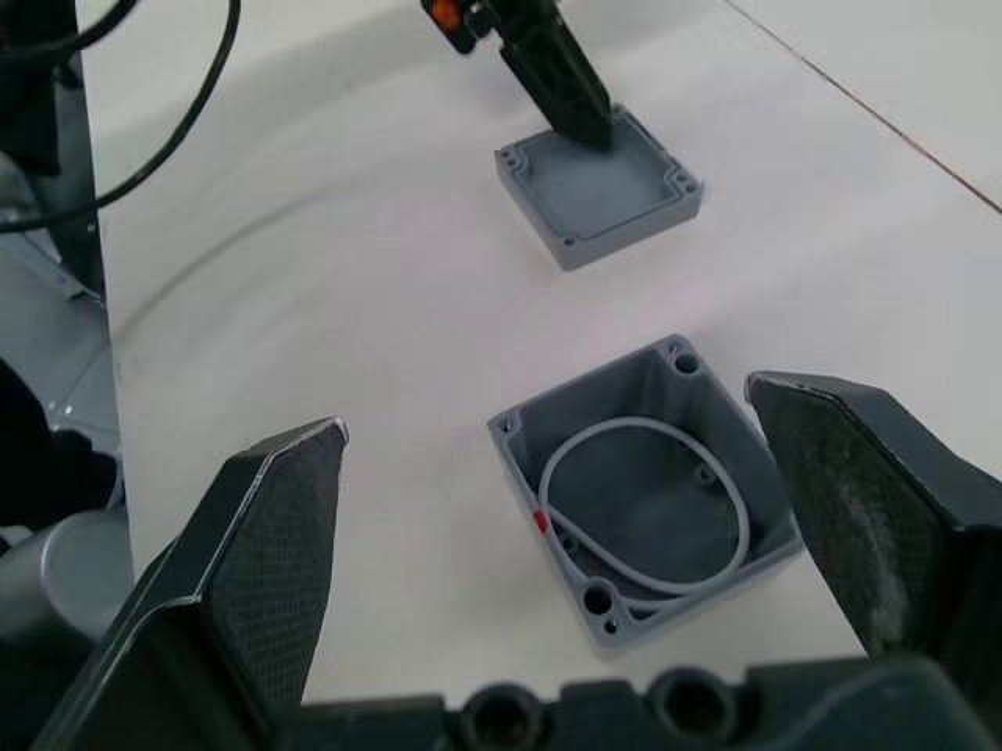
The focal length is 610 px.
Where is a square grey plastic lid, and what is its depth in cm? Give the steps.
Pixel: (589, 202)
Opposite edges: (527, 214), (667, 152)
Span in the image = √((667 - 527)² + (214 - 152)²) = 153 px
True span ≈ 7.3 cm
Distance from the camera = focal length × true span / span in the image = 610 × 7.3 / 153 = 29.1 cm
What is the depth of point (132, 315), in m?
0.275
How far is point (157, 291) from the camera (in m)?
0.281
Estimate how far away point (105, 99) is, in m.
0.350
